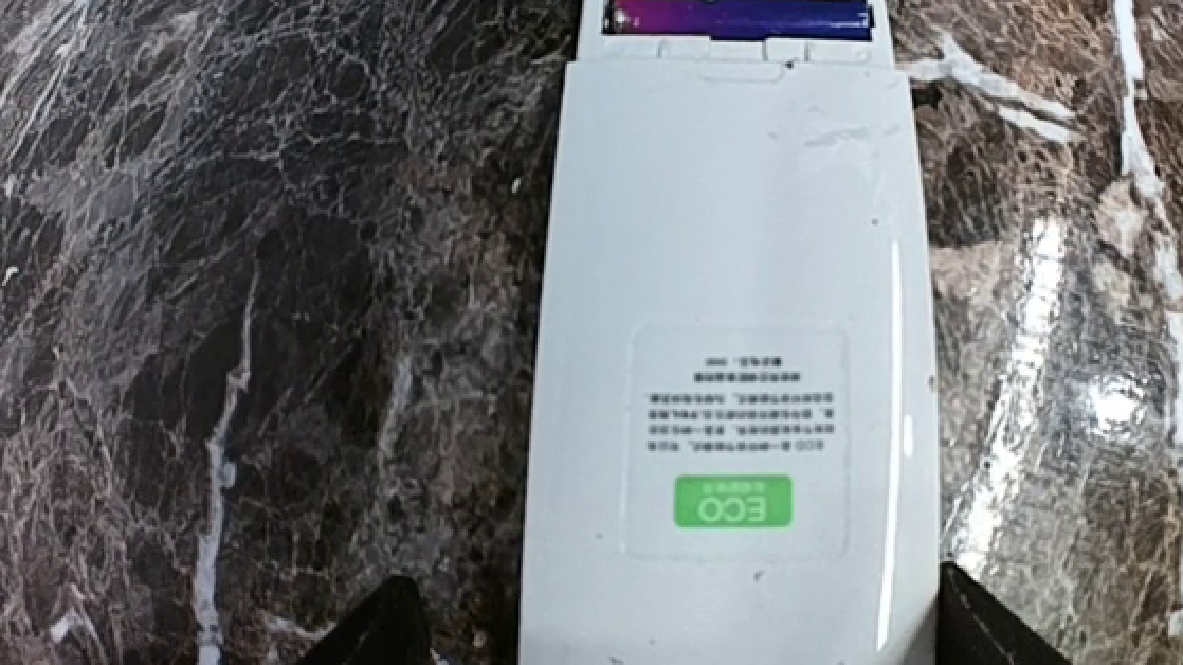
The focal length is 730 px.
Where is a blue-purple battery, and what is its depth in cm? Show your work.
Location: (739, 15)
Edge pixels: (610, 18), (868, 18)
Size in the image = 868 − 610 = 258 px
Actual size ≈ 4.3 cm
Distance from the camera = focal length × actual size ÷ size in the image = 730 × 4.3 ÷ 258 = 12.2 cm
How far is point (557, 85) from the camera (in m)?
0.129
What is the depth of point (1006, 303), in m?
0.111
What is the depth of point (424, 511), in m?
0.104
